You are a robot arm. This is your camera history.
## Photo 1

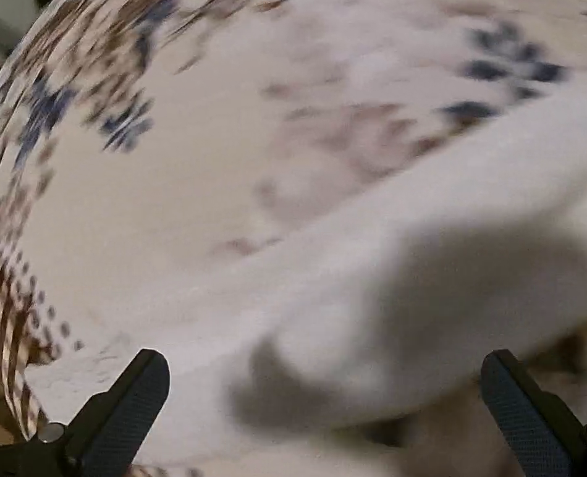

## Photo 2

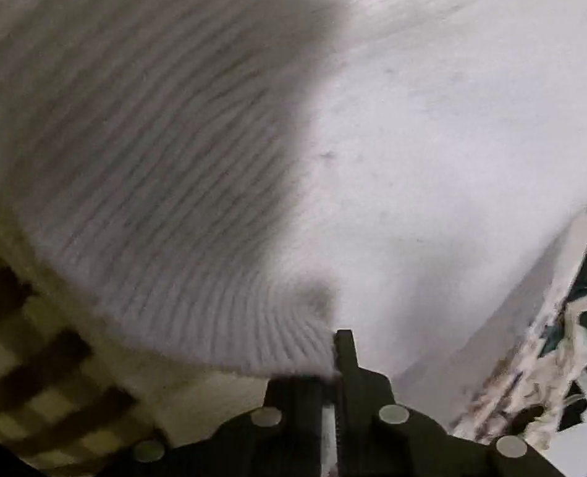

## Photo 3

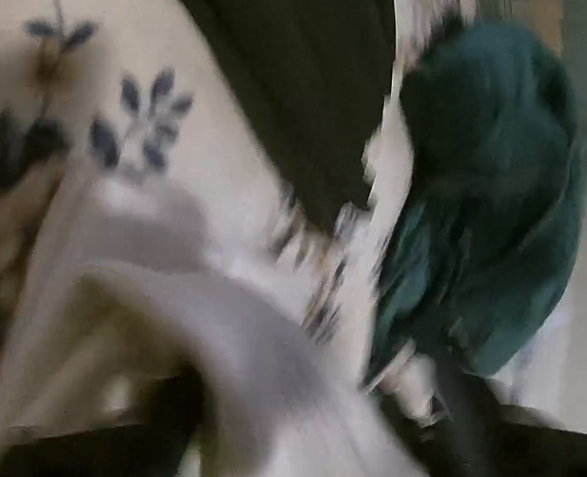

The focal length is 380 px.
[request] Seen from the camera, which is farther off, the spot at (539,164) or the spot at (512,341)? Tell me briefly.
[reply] the spot at (512,341)
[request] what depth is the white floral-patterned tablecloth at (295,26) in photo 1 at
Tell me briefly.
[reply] Close to 0.230 metres.
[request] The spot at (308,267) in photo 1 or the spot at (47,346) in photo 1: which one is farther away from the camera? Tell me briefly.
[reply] the spot at (47,346) in photo 1
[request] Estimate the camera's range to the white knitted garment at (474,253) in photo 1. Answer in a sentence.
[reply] That's 0.158 metres.
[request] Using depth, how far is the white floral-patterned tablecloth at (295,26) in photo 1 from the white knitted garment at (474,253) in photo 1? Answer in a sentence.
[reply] That's roughly 0.187 metres.
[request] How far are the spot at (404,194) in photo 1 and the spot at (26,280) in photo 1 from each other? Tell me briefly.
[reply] 0.282 metres or so.
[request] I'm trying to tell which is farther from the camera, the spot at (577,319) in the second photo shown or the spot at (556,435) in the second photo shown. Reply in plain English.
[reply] Looks like the spot at (556,435) in the second photo shown.
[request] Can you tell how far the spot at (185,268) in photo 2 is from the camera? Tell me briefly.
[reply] Roughly 0.087 metres.
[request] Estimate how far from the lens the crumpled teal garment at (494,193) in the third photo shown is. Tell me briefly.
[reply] Around 0.560 metres.
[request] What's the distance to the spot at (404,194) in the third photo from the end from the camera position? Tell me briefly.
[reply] Close to 0.173 metres.
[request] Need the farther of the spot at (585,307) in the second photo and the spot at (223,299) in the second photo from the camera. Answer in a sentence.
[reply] The spot at (585,307) in the second photo is further away.
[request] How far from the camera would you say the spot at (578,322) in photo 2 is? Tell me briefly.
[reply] Depth: 0.550 metres.
